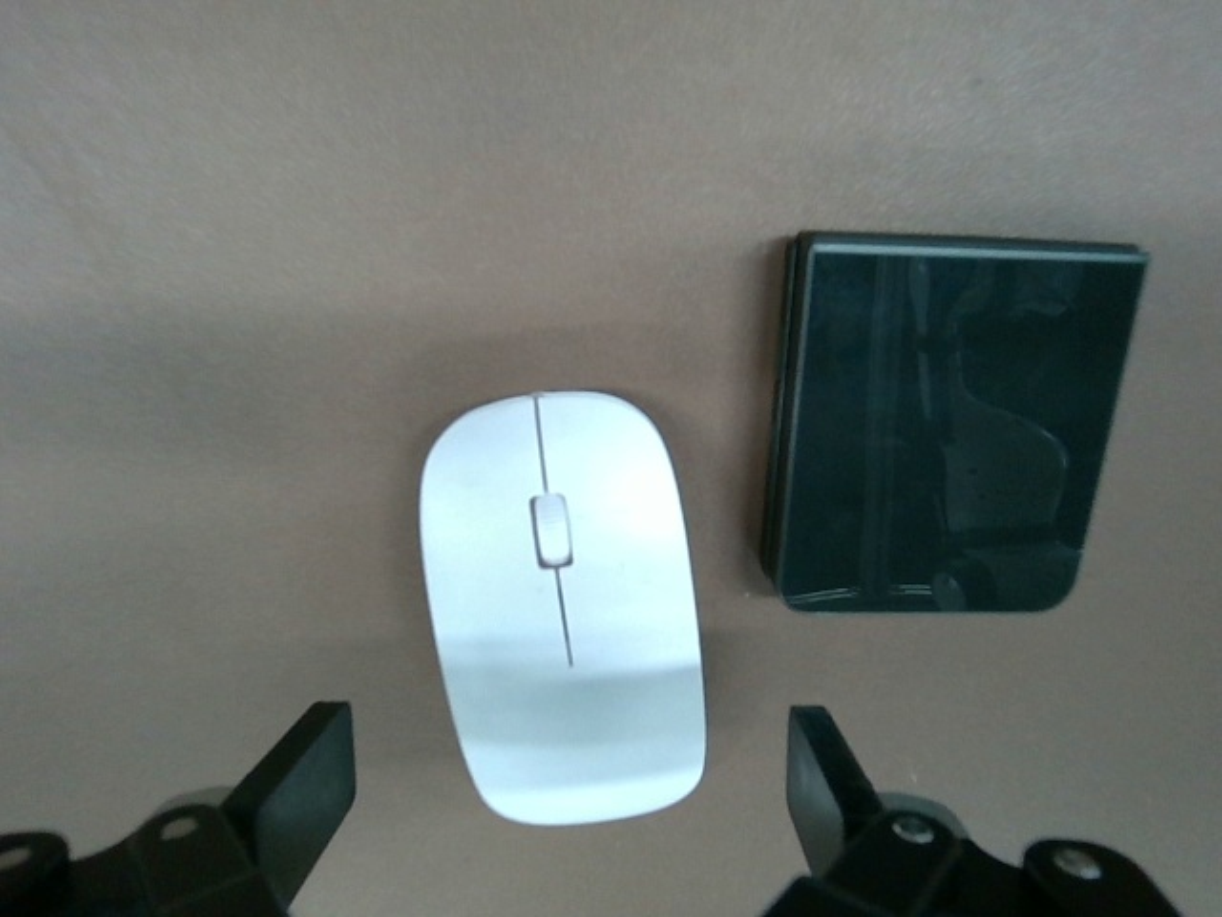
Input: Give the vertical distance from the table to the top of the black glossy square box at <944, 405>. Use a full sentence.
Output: Measured up from the table, the highest point of the black glossy square box at <944, 405> is at 1.5 cm.
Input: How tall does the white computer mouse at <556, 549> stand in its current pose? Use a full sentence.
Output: As it sits, the white computer mouse at <556, 549> is 2.4 cm tall.
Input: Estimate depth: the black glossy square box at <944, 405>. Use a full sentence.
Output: The range from the camera to the black glossy square box at <944, 405> is 15.8 cm.
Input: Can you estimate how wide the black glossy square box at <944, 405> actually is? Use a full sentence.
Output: Edge to edge, the black glossy square box at <944, 405> spans 7.4 cm.
